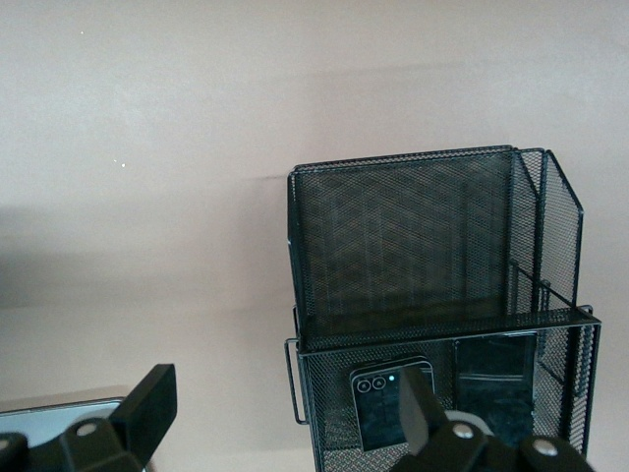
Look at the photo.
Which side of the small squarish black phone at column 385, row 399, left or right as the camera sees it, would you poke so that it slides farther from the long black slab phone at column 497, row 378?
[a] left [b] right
b
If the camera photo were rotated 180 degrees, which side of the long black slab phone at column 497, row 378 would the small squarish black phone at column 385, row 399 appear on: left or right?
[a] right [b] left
a
